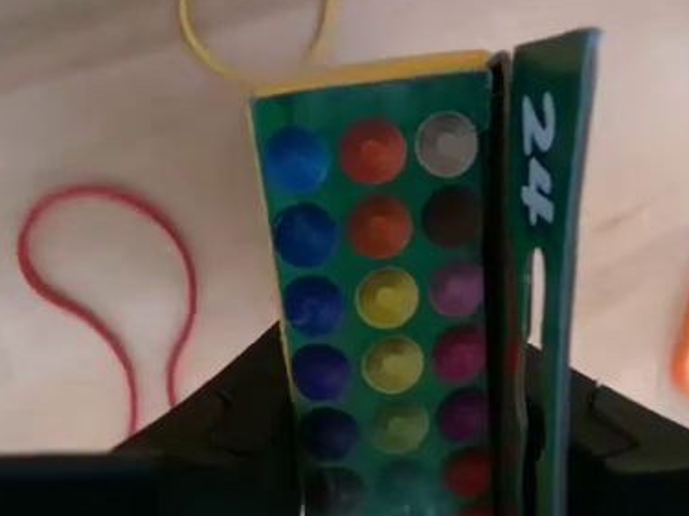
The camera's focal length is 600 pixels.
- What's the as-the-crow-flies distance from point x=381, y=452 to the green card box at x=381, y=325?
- roughly 0.018 m
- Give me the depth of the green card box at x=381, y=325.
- roughly 0.075 m
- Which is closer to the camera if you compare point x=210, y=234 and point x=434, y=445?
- point x=434, y=445
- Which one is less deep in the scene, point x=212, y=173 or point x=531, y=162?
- point x=531, y=162
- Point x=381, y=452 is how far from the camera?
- roughly 0.079 m
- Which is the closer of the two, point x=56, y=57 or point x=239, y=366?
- point x=239, y=366
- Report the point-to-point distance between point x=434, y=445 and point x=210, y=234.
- roughly 0.100 m
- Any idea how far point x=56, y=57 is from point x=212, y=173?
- roughly 0.046 m
